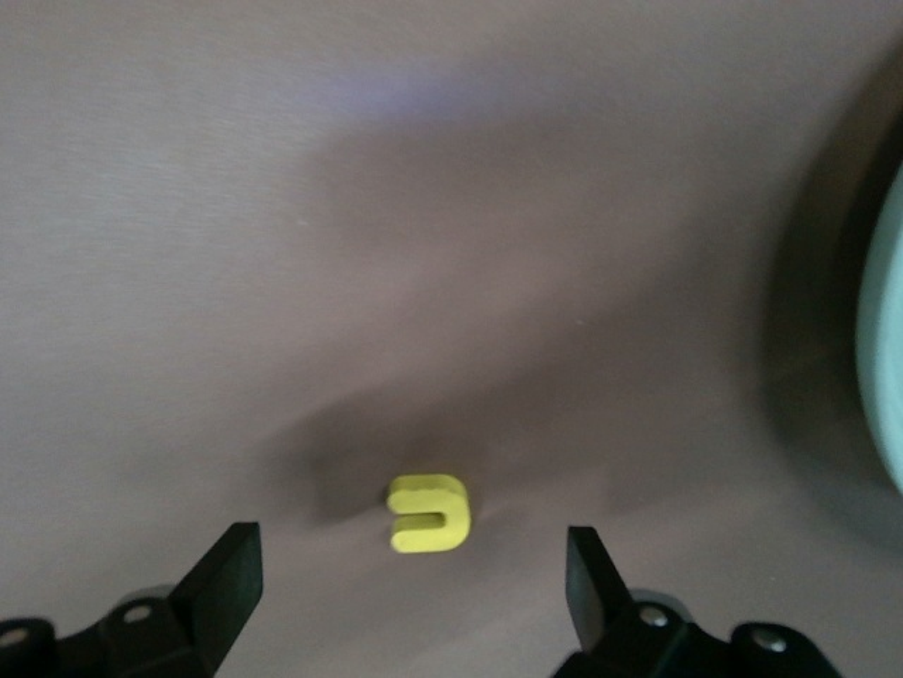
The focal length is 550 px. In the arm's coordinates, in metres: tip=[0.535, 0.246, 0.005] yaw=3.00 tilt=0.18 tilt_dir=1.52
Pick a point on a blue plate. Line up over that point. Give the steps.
Blue plate: pixel (879, 324)
Going straight down, the gripper lands at: (419, 532)
Gap right in the image ≈ 0.111 m
Gap up in the image ≈ 0.069 m
Image right, in the arm's axes = (cos(yaw), sin(yaw)) = (cos(3.00), sin(3.00)) = (-0.990, 0.141)
Image up, in the arm's axes = (-sin(yaw), cos(yaw)) = (-0.141, -0.990)
Move = gap right × image right + gap up × image up = 0.111 × (-0.990, 0.141) + 0.069 × (-0.141, -0.990) = (-0.120, -0.053) m
Target = tip + move = (0.535, 0.246) + (-0.120, -0.053) = (0.415, 0.193) m
Distance to move = √((-0.120)² + (-0.053)²) = 0.131 m
Already lined up (within 0.02 m)? 0.131 ≥ 0.02, so no
